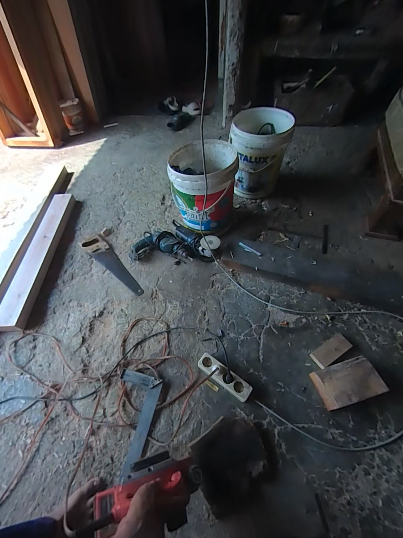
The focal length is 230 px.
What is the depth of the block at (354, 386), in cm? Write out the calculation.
Edge pixels: (318, 393), (377, 372)
Real size ≈ 21.2 cm
Size in the image = √((377 − 318)² + (393 − 372)²) = 63 px
Depth = focal length × real size ÷ size in the image = 230 × 21.2 ÷ 63 = 77.4 cm
